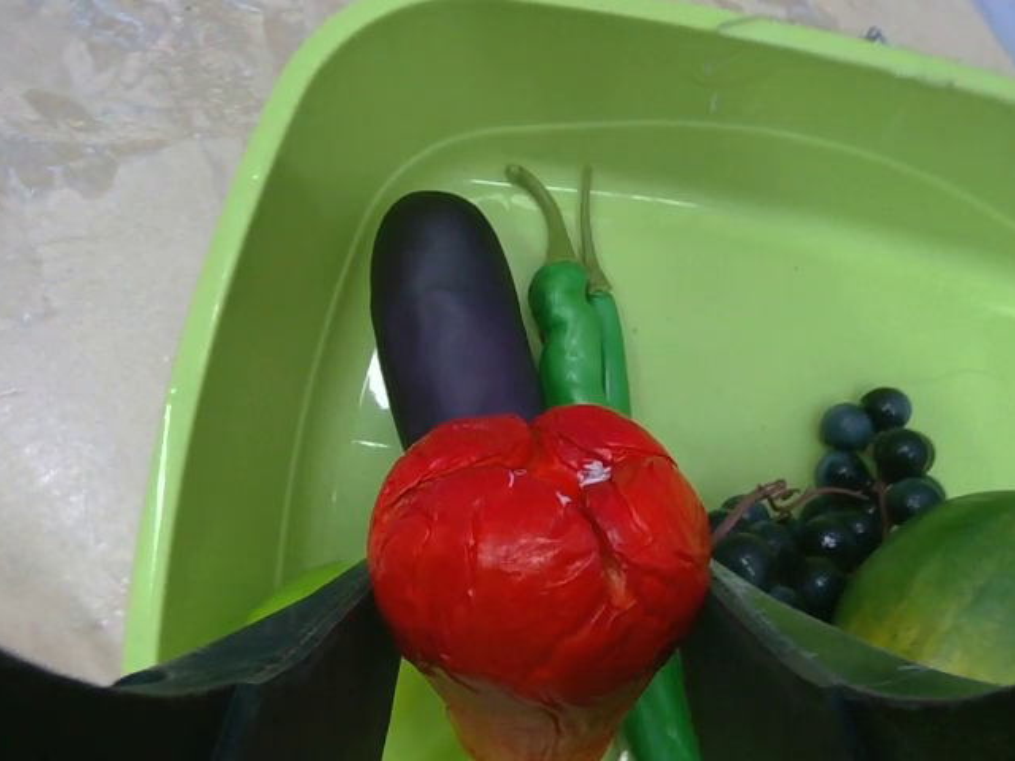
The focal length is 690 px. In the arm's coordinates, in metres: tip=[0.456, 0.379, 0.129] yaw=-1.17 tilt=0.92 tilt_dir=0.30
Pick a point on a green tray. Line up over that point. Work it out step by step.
Green tray: at (887, 217)
Going straight down, the gripper lands at: (540, 558)
Error right in the image ≈ 0.152 m
Error up in the image ≈ 0.125 m
Image right, in the arm's axes = (cos(yaw), sin(yaw)) = (cos(-1.17), sin(-1.17)) = (0.390, -0.921)
Image up, in the arm's axes = (-sin(yaw), cos(yaw)) = (0.921, 0.390)
Move = error right × image right + error up × image up = 0.152 × (0.390, -0.921) + 0.125 × (0.921, 0.390) = (0.174, -0.091) m
Goal = tip + move = (0.456, 0.379) + (0.174, -0.091) = (0.630, 0.288) m
Distance to move = √(0.174² + (-0.091)²) = 0.196 m
Lined up before moving (within 0.02 m)? 0.196 ≥ 0.02, so no
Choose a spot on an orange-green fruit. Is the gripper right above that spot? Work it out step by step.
Orange-green fruit: at (980, 595)
Going straight down, the gripper lands at: (540, 558)
Error right in the image ≈ 0.109 m
Error up in the image ≈ -0.012 m
Image right, in the arm's axes = (cos(yaw), sin(yaw)) = (cos(-1.17), sin(-1.17)) = (0.390, -0.921)
Image up, in the arm's axes = (-sin(yaw), cos(yaw)) = (0.921, 0.390)
Move = error right × image right + error up × image up = 0.109 × (0.390, -0.921) + (-0.012) × (0.921, 0.390) = (0.031, -0.105) m
Goal = tip + move = (0.456, 0.379) + (0.031, -0.105) = (0.487, 0.274) m
Distance to move = √(0.031² + (-0.105)²) = 0.109 m
Lined up (within 0.02 m)? 0.109 ≥ 0.02, so no
